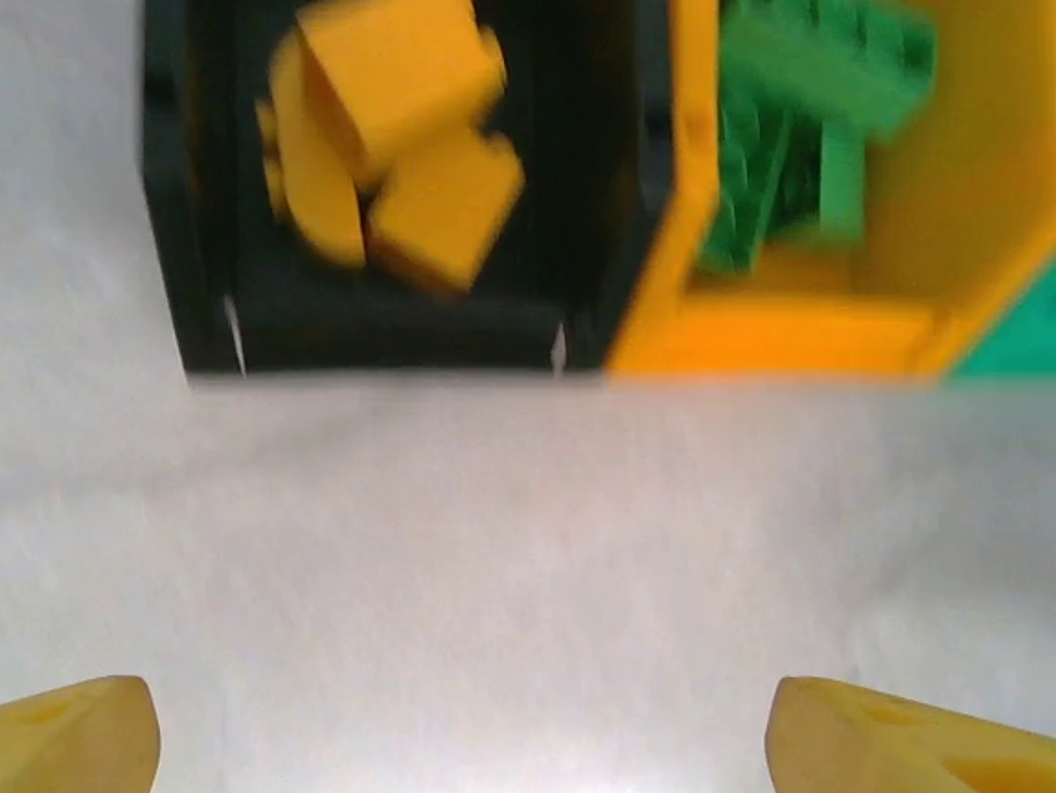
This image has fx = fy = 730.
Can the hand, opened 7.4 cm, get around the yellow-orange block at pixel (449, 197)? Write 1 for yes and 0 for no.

1

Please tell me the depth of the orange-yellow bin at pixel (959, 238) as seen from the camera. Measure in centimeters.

About 22.5 cm

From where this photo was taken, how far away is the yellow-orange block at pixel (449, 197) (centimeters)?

About 20.7 cm

